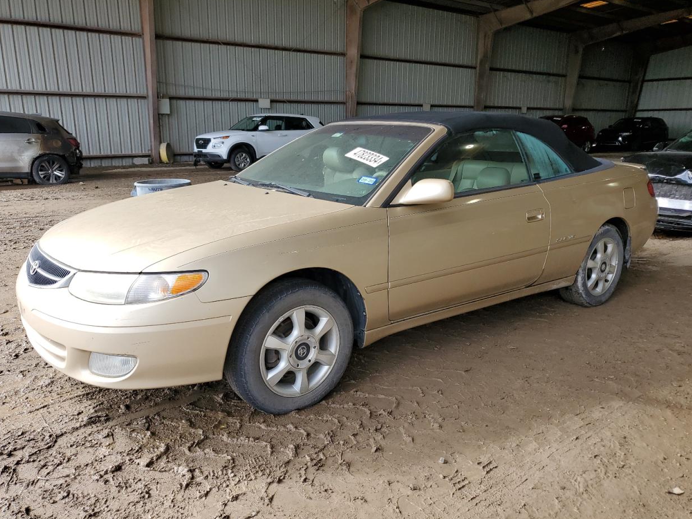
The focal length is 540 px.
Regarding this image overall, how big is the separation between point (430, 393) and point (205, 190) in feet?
6.24

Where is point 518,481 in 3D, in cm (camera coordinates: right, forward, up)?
(72, 225, -92)

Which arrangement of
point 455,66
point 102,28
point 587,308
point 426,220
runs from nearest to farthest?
1. point 426,220
2. point 587,308
3. point 102,28
4. point 455,66

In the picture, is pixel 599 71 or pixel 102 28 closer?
pixel 102 28

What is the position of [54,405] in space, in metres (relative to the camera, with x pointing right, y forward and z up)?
(-1.48, 2.73, -0.74)

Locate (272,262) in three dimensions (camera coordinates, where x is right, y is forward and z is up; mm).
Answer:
(-342, 2498, -16)

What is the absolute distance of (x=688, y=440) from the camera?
2.54 meters

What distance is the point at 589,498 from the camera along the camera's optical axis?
2.15m

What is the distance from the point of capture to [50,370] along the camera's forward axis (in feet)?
10.1

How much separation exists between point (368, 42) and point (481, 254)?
1760 centimetres

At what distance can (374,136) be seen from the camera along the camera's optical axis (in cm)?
344

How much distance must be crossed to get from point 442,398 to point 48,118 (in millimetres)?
11176

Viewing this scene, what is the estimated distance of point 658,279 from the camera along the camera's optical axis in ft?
16.7

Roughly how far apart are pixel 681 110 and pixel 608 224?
90.4 ft

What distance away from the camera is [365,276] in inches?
111

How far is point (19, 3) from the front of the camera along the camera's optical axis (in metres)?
13.4

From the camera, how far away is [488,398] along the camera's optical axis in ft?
9.51

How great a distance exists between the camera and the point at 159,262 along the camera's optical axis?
2.32 meters

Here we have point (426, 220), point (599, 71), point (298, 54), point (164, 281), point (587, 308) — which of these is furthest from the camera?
point (599, 71)

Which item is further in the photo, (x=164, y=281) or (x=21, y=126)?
(x=21, y=126)

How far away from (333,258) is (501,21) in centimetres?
2160

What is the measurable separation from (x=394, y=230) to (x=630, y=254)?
2596 mm
